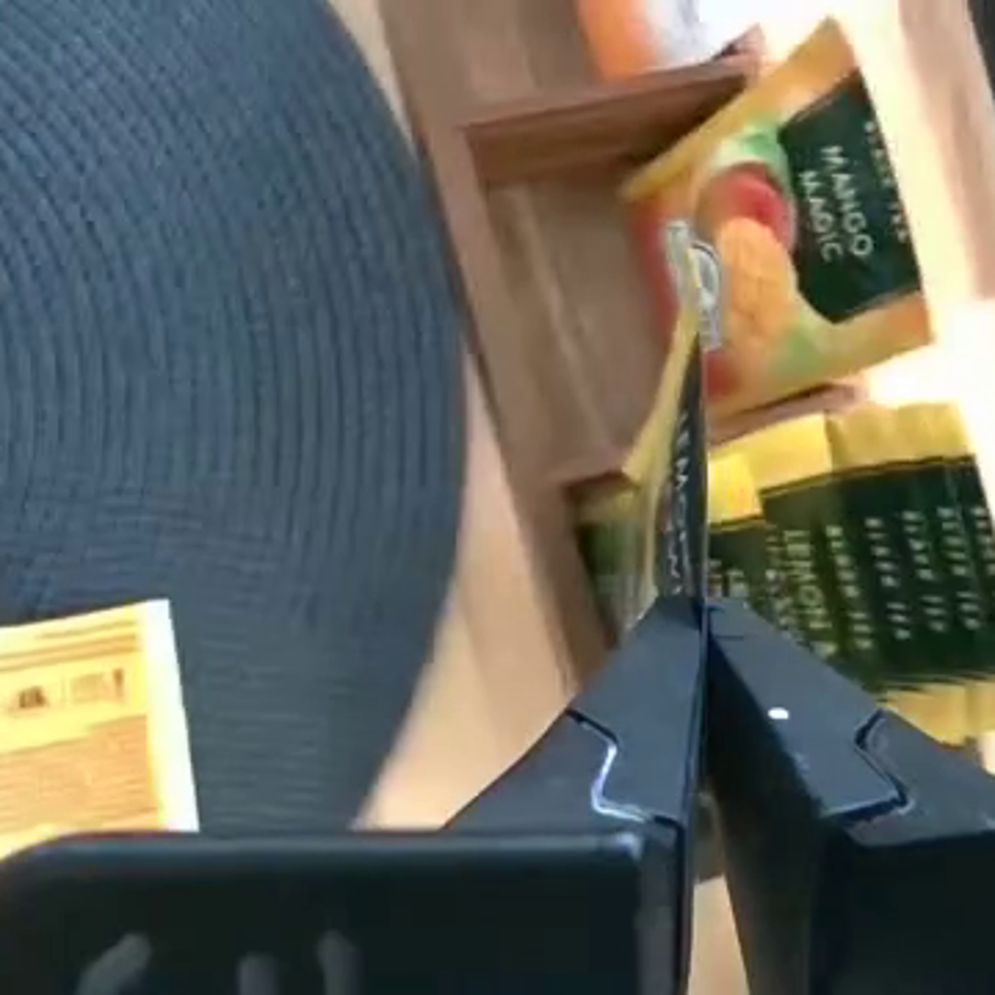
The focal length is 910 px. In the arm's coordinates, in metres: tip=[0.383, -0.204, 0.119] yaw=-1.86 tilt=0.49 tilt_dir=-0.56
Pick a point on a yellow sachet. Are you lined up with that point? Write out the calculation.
Yellow sachet: pixel (9, 728)
Where the gripper would land: (604, 620)
Error right in the image ≈ -0.134 m
Error up in the image ≈ -0.024 m
Image right, in the arm's axes = (cos(yaw), sin(yaw)) = (cos(-1.86), sin(-1.86)) = (-0.285, -0.958)
Image up, in the arm's axes = (-sin(yaw), cos(yaw)) = (0.958, -0.285)
Move = error right × image right + error up × image up = -0.134 × (-0.285, -0.958) + (-0.024) × (0.958, -0.285) = (0.015, 0.135) m
Goal = tip + move = (0.383, -0.204) + (0.015, 0.135) = (0.398, -0.069) m
Distance to move = √(0.015² + 0.135²) = 0.136 m
Lined up (within 0.02 m)? 0.136 ≥ 0.02, so no
